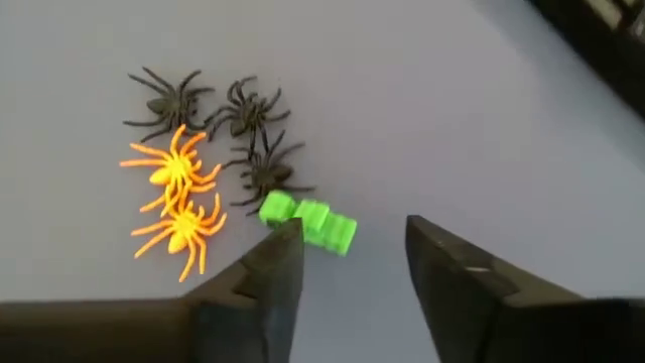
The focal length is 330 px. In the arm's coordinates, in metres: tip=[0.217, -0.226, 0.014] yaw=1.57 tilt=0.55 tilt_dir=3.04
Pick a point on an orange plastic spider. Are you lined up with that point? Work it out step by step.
Orange plastic spider: at (186, 226)
Spot straight below the gripper: (348, 238)
Offset right in the picture ≈ -0.059 m
Offset up in the picture ≈ 0.004 m
Picture right, in the arm's axes = (cos(yaw), sin(yaw)) = (cos(1.57), sin(1.57)) = (0.001, 1.000)
Picture up, in the arm's axes = (-sin(yaw), cos(yaw)) = (-1.000, 0.001)
Move = offset right * picture right + offset up * picture up = -0.059 * (0.001, 1.000) + 0.004 * (-1.000, 0.001) = (-0.004, -0.059) m
Target = tip + move = (0.217, -0.226) + (-0.004, -0.059) = (0.213, -0.285) m
Length of the move = sqrt((-0.004)^2 + (-0.059)^2) = 0.059 m
Lined up (within 0.02 m)? 0.059 >= 0.02, so no
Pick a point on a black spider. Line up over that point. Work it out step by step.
Black spider: at (173, 106)
Spot straight below the gripper: (348, 238)
Offset right in the picture ≈ -0.068 m
Offset up in the picture ≈ 0.050 m
Picture right, in the arm's axes = (cos(yaw), sin(yaw)) = (cos(1.57), sin(1.57)) = (0.001, 1.000)
Picture up, in the arm's axes = (-sin(yaw), cos(yaw)) = (-1.000, 0.001)
Move = offset right * picture right + offset up * picture up = -0.068 * (0.001, 1.000) + 0.050 * (-1.000, 0.001) = (-0.050, -0.068) m
Target = tip + move = (0.217, -0.226) + (-0.050, -0.068) = (0.167, -0.294) m
Length of the move = sqrt((-0.050)^2 + (-0.068)^2) = 0.084 m
Lined up already (within 0.02 m)? 0.084 >= 0.02, so no
